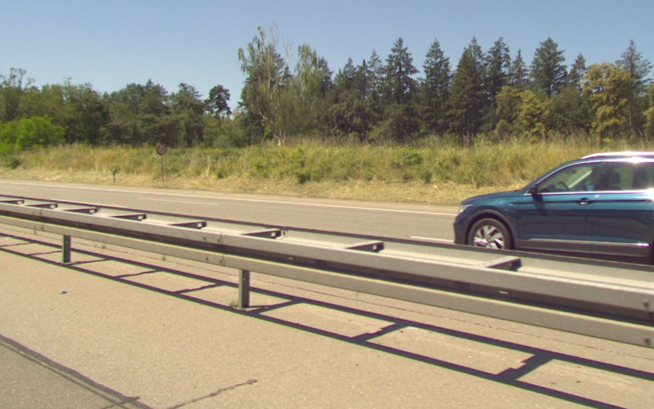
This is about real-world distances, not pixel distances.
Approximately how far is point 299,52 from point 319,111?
669cm

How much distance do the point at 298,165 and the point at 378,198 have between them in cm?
901

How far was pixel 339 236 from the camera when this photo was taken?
518 inches

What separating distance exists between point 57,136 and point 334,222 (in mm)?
62724

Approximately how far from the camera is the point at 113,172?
47.6m

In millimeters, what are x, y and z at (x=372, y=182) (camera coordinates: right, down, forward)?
(2309, -1076, 32072)

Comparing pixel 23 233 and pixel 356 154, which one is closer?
pixel 23 233

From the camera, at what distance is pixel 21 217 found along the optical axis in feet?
30.8

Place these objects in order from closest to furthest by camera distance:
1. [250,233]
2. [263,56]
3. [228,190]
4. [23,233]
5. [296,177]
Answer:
[23,233] < [250,233] < [296,177] < [228,190] < [263,56]

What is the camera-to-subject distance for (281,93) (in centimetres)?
7408

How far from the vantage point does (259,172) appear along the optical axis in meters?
39.0

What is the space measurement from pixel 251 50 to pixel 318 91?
26.8 feet

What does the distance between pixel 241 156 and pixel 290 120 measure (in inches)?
1039

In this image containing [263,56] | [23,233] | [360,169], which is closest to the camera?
[23,233]

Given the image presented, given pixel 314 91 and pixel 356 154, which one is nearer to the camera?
pixel 356 154

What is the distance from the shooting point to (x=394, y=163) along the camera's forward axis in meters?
32.1

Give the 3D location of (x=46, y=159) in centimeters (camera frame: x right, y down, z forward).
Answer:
(-2686, -424, 6310)

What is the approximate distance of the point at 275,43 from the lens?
69.6m

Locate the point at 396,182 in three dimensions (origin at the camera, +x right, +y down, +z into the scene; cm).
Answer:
(343, -105, 3109)

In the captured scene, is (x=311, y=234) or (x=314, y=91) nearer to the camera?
(x=311, y=234)

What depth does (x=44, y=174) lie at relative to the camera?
195ft

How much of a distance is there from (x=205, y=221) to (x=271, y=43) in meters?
55.6

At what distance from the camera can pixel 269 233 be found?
13.8 metres
